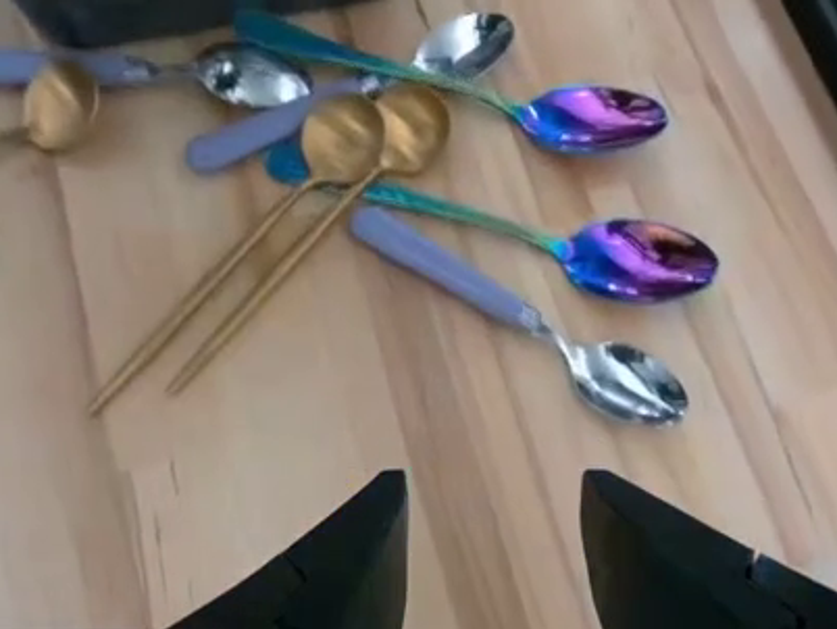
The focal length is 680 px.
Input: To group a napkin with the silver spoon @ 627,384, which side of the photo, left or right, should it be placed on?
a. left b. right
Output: b.
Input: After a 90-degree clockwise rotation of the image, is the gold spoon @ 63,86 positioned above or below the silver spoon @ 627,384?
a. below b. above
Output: b.
